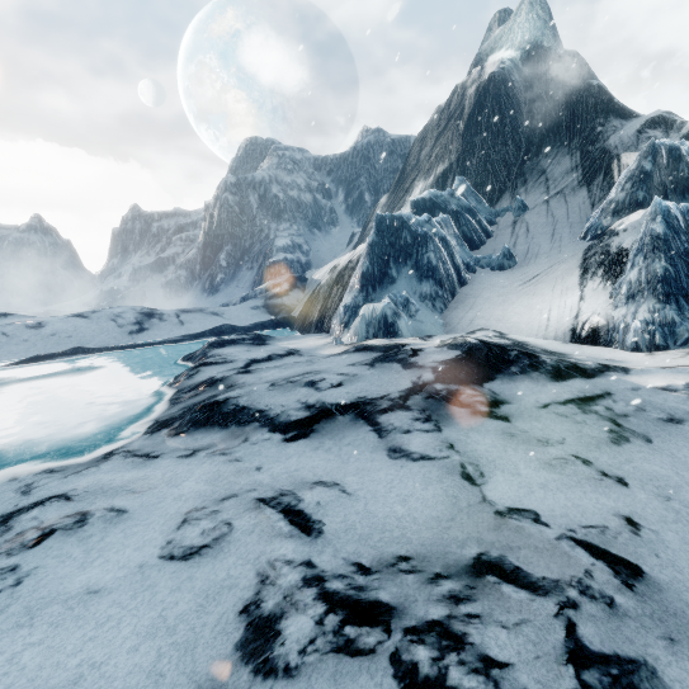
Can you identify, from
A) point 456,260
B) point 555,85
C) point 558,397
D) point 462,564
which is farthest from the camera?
point 555,85

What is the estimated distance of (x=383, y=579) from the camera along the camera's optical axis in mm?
4048

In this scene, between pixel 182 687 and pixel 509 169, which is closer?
pixel 182 687

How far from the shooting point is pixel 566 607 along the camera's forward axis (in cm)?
341

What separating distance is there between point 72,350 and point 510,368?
28599 mm

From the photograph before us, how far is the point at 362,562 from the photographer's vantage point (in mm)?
4395

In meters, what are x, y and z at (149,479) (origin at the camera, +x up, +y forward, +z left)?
(-2.33, 7.30, 3.39)

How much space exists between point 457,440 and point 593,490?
2.38 m

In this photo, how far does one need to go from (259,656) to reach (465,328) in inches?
711

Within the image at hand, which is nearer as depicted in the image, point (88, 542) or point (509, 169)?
point (88, 542)

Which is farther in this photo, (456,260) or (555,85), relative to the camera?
(555,85)

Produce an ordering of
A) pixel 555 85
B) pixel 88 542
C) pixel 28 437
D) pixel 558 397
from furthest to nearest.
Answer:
pixel 555 85 > pixel 28 437 > pixel 558 397 > pixel 88 542

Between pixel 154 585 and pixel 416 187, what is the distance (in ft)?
130

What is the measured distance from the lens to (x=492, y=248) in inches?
1136

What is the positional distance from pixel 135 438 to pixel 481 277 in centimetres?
2076

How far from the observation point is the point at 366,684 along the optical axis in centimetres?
292

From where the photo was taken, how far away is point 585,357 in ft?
43.6

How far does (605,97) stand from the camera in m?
33.7

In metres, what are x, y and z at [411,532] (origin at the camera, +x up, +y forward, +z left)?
(-2.28, 4.99, -0.83)

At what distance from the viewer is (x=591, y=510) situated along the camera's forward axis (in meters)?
5.07

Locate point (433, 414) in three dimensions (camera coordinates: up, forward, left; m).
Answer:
(-1.47, 8.58, -1.90)

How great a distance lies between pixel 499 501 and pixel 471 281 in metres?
20.7

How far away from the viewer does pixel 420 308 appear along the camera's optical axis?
71.1 feet
